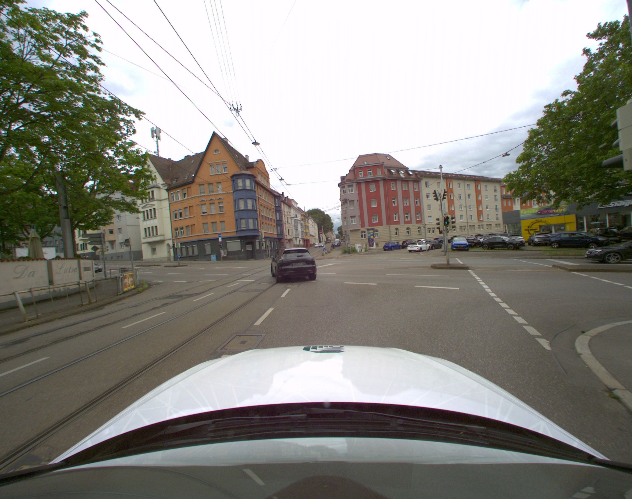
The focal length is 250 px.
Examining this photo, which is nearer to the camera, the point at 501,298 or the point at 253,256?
the point at 501,298

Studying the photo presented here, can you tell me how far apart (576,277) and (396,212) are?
45295 mm

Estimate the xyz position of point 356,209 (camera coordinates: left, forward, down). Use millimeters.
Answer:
(-8720, 53041, -8465)

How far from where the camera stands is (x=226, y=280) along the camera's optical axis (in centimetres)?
1481

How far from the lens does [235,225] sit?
42882 millimetres

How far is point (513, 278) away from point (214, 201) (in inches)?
1685

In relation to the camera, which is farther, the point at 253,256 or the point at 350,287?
the point at 253,256

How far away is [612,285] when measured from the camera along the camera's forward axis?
334 inches

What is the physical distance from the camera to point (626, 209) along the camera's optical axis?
90.0 ft

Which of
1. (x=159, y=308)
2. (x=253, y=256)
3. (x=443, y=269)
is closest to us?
(x=159, y=308)

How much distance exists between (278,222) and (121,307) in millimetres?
51619

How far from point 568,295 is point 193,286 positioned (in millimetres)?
15443

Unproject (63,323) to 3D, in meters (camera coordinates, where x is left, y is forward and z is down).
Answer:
(7.06, 7.05, 2.04)

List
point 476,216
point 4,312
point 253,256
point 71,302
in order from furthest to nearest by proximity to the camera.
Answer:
1. point 476,216
2. point 253,256
3. point 71,302
4. point 4,312

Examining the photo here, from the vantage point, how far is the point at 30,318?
743 cm

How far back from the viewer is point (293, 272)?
11.2 meters

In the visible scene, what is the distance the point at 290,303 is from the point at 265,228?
44.5 metres

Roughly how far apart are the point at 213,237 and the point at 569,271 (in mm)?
43540

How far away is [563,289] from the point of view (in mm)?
8175

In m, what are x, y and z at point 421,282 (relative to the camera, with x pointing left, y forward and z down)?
(-4.48, 10.44, 1.36)

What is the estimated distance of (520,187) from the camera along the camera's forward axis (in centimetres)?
2143

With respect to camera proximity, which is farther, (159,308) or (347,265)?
(347,265)

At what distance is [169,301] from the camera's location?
9304 mm
